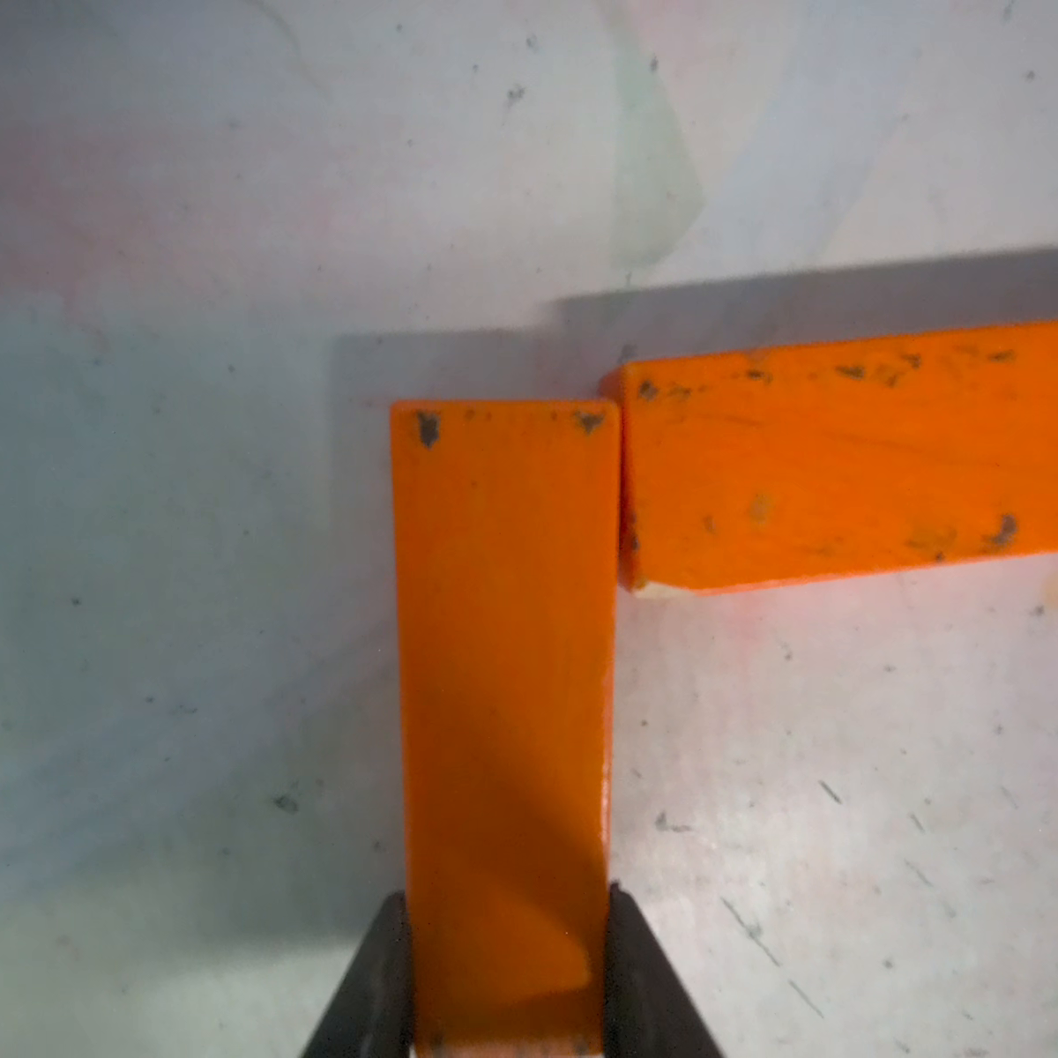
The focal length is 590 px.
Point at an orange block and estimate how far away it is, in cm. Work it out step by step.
Position in the image: (881, 453)
Edge pixels: (944, 333), (967, 559)
Size in the image = √((967 - 944)² + (559 - 333)²) = 227 px
Physical size ≈ 2.8 cm
Depth = focal length · physical size / size in the image = 590 · 2.8 / 227 = 7.3 cm
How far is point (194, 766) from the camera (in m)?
0.09
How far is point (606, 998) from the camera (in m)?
0.08
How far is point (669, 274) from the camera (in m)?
0.08
